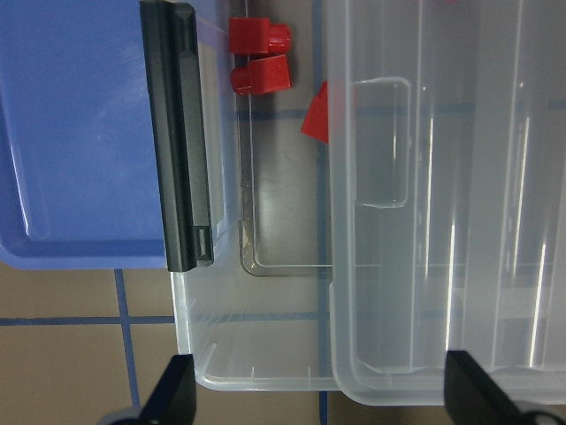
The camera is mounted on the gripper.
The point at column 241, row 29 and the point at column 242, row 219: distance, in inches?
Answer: 8 in
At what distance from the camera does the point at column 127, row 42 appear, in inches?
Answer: 17 in
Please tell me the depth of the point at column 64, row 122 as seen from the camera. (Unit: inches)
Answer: 17 in
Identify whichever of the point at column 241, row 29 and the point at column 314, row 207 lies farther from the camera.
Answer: The point at column 314, row 207
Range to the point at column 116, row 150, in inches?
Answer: 18 in
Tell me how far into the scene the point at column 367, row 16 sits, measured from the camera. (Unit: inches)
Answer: 16 in
